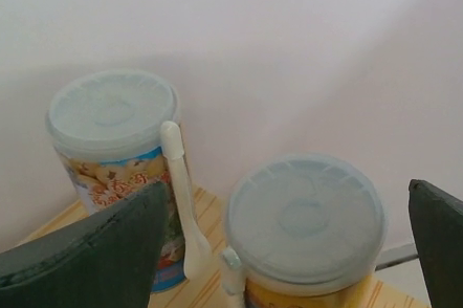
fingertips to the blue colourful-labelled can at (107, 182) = 4.1 in
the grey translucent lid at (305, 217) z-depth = 6.3 in
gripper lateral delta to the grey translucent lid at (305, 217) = right: 0.3 in
